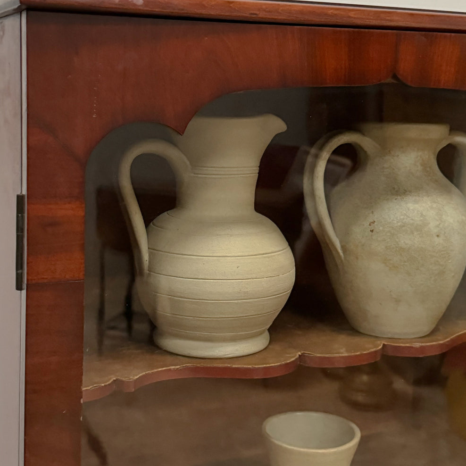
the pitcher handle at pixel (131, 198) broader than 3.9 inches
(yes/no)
no
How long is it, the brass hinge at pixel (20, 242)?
roughly 2.6 inches
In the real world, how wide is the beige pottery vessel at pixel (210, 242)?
roughly 4.6 inches
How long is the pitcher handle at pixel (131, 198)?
roughly 4.0 inches
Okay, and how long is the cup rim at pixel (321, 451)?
roughly 3.3 inches
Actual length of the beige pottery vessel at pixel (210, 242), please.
roughly 7.3 inches
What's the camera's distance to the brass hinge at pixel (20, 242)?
roughly 30.7 inches
